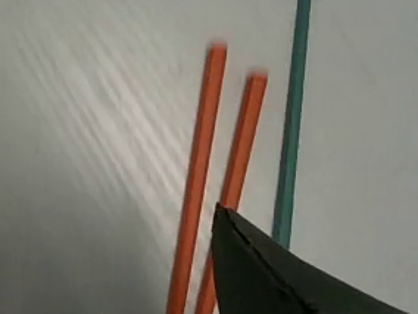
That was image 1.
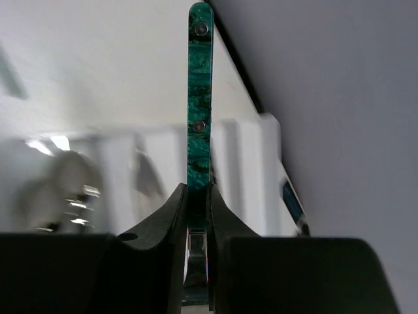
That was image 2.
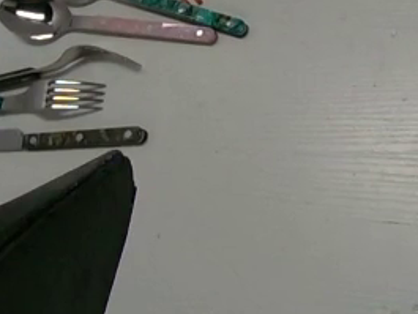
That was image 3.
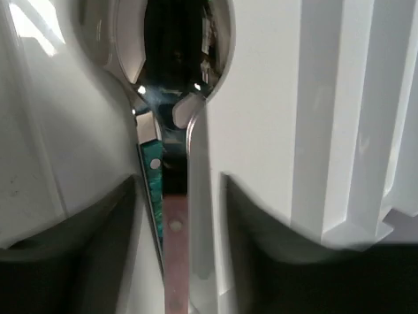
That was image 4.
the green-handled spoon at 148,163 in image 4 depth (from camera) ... 17.3 centimeters
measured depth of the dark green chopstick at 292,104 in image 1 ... 24.5 centimeters
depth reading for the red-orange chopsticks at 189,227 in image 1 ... 23.0 centimeters
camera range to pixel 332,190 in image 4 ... 32.0 centimeters
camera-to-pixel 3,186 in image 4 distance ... 15.9 centimeters
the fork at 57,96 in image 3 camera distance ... 53.4 centimeters
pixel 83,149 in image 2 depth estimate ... 25.8 centimeters
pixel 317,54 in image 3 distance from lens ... 42.7 centimeters
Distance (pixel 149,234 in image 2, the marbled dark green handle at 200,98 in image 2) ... 6.5 centimeters
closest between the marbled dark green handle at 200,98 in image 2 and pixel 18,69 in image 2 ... the marbled dark green handle at 200,98 in image 2
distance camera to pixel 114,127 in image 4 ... 17.9 centimeters
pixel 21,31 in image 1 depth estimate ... 22.3 centimeters
